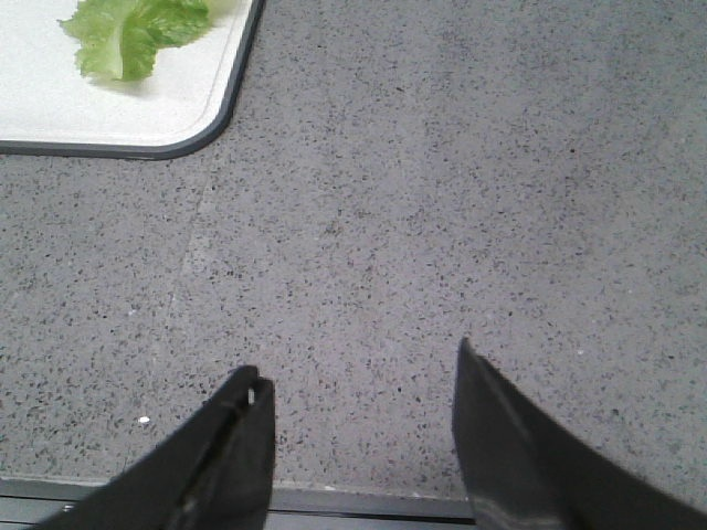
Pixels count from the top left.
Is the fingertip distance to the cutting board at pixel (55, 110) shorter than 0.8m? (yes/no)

Yes

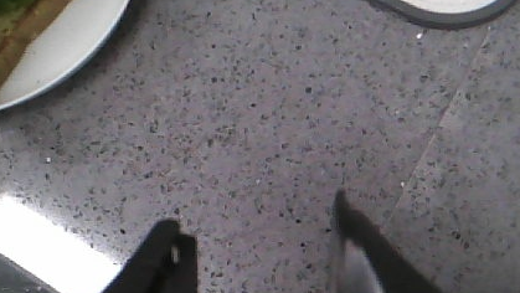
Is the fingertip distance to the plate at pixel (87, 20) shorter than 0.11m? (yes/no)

No

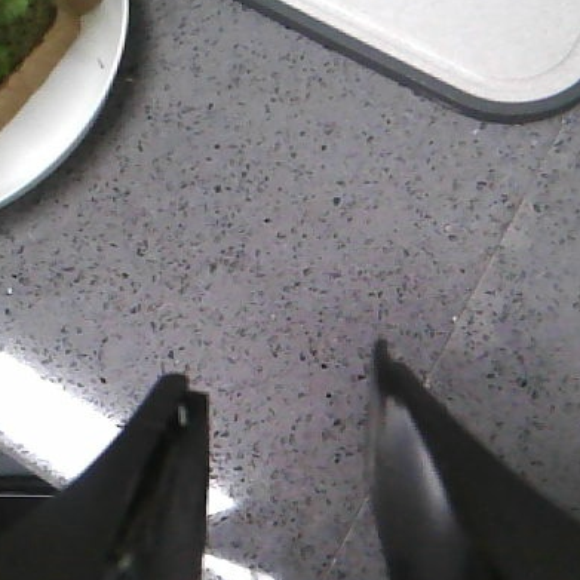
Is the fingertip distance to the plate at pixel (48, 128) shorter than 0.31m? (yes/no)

Yes

